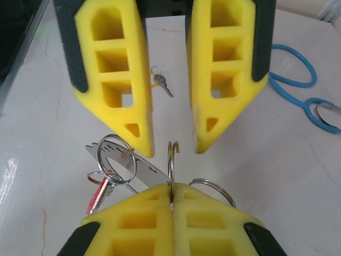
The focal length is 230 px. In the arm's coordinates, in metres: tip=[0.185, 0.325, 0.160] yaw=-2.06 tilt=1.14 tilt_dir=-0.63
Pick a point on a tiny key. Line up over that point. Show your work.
Tiny key: at (162, 83)
Where the gripper would land: (123, 247)
Offset right in the image: about 0.030 m
Offset up in the image: about 0.207 m
Image right, in the arm's axes = (cos(yaw), sin(yaw)) = (cos(-2.06), sin(-2.06)) = (-0.470, -0.883)
Image up, in the arm's axes = (-sin(yaw), cos(yaw)) = (0.883, -0.470)
Move = offset right * image right + offset up * image up = 0.030 * (-0.470, -0.883) + 0.207 * (0.883, -0.470) = (0.169, -0.124) m
New position = tip + move = (0.185, 0.325) + (0.169, -0.124) = (0.354, 0.201) m
Length of the move = sqrt(0.169^2 + (-0.124)^2) = 0.210 m
Lined up already (within 0.02 m)? 0.210 >= 0.02, so no
